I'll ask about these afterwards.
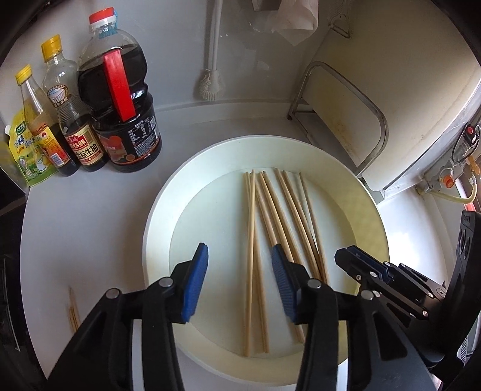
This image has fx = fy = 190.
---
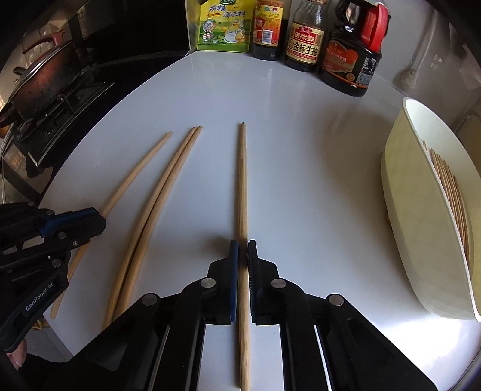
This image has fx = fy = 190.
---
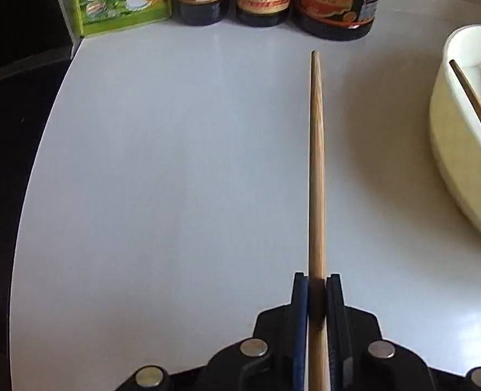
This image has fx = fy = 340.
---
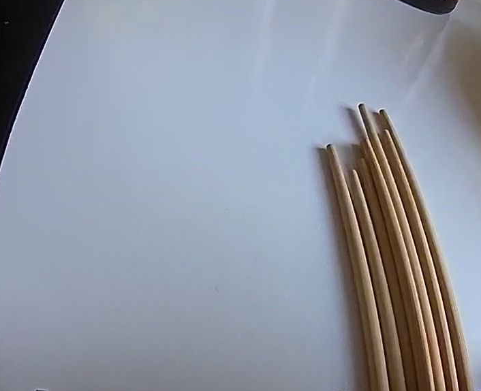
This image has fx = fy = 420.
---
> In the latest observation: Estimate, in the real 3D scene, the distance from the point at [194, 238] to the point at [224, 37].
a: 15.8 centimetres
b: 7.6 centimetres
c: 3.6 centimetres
a
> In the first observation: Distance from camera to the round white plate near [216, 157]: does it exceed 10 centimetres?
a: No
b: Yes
b
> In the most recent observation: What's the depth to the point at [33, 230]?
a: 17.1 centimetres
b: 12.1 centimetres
a
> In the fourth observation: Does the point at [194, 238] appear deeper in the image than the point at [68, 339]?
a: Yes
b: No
a
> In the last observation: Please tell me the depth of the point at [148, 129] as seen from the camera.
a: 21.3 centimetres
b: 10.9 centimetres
a
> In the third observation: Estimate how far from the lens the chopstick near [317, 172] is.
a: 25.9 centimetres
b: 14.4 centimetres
b
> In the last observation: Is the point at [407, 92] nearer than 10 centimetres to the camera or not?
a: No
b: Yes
a
